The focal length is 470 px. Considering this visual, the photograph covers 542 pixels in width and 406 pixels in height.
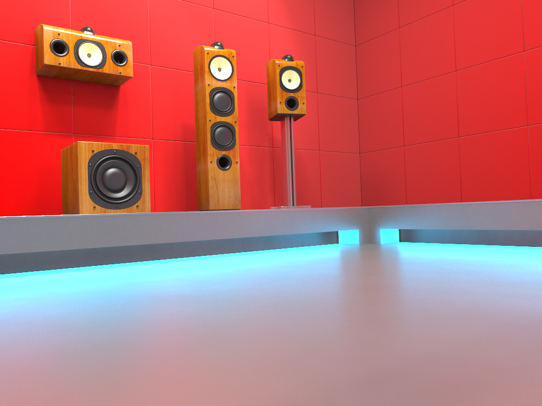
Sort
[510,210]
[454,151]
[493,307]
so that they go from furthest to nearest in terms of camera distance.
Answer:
[454,151] → [510,210] → [493,307]

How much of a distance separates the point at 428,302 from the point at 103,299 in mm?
880

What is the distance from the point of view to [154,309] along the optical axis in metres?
1.16

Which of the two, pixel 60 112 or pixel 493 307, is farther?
pixel 60 112

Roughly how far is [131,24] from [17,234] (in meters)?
1.74

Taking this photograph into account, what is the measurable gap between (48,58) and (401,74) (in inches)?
106

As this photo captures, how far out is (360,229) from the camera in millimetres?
3148

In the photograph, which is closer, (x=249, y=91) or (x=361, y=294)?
(x=361, y=294)

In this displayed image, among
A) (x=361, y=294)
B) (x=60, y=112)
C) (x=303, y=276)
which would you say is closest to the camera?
(x=361, y=294)

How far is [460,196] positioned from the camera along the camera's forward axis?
3.51 meters

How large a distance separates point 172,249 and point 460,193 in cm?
220

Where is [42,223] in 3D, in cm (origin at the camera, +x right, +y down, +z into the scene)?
(-97, 9, 200)

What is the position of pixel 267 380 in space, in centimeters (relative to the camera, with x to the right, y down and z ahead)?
(-1, 24, 64)

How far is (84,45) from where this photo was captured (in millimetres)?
2680

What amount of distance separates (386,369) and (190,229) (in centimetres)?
183

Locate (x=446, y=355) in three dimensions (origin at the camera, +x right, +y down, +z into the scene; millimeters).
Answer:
(270, 235, 721)

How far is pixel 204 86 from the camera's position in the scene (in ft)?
9.29

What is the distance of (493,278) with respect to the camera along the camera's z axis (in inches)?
58.0

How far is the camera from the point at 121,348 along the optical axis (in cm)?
83

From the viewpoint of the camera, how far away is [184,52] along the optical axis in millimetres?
3300

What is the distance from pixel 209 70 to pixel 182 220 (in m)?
0.99

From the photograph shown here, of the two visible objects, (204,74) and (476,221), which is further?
(204,74)

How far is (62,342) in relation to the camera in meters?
0.88
